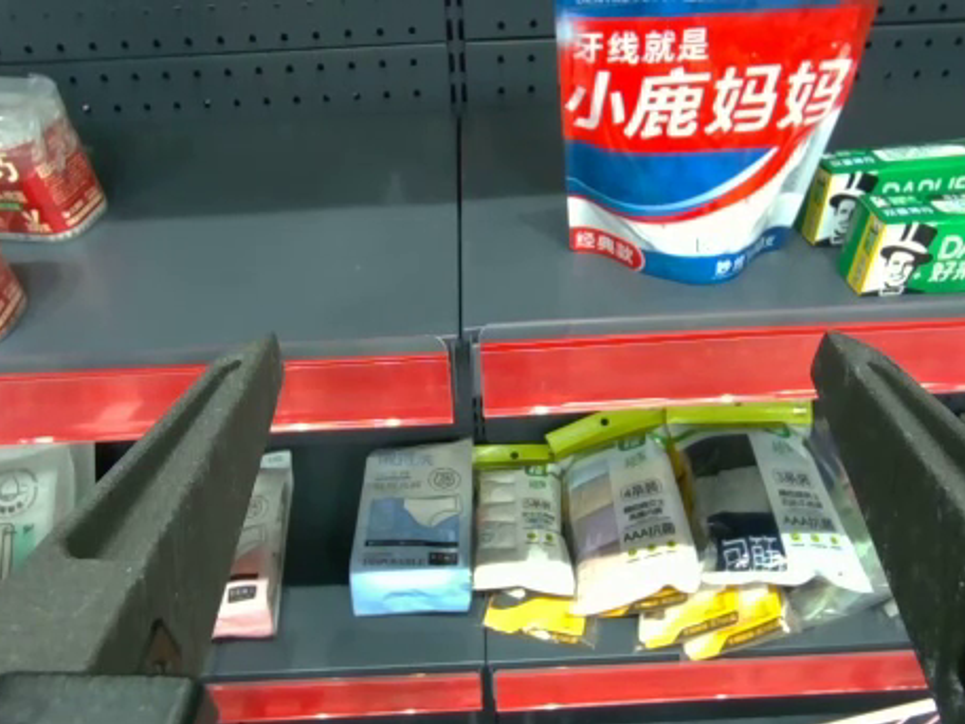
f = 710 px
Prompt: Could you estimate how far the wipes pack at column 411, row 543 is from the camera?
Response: 71.5 centimetres

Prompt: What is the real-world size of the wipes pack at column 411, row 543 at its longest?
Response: 18.0 centimetres

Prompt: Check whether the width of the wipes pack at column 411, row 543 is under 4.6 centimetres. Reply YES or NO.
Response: NO

